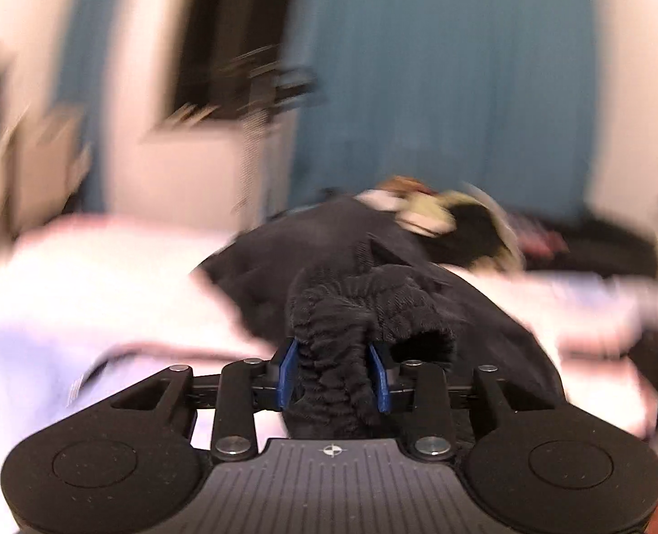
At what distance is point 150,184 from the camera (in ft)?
5.224

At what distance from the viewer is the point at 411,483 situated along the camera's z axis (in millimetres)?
51

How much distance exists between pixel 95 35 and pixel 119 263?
1763 millimetres

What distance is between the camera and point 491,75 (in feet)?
4.294

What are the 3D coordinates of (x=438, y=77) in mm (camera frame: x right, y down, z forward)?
(505, -880, 1335)

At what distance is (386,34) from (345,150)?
0.597 metres

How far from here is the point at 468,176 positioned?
4.960ft

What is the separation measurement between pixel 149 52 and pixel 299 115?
0.940 meters

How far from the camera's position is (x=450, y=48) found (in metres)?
1.275

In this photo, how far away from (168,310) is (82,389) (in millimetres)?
151

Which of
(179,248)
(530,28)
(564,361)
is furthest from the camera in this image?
(530,28)

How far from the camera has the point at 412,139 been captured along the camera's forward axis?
145.7 cm

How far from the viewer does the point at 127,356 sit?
0.270 metres

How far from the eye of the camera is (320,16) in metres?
1.212

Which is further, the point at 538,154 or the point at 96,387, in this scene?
the point at 538,154

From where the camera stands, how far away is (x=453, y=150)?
57.84 inches

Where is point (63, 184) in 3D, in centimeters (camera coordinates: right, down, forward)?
(-98.5, -30.6, 94.1)

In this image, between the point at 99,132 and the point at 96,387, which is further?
the point at 99,132

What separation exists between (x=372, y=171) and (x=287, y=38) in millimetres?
820

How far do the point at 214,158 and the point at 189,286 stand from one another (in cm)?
132.0

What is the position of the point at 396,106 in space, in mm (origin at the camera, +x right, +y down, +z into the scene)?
(303, -732, 1400)

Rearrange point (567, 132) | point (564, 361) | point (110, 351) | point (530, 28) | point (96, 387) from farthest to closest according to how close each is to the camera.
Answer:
point (567, 132)
point (530, 28)
point (564, 361)
point (110, 351)
point (96, 387)

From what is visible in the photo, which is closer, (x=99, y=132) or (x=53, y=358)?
(x=53, y=358)
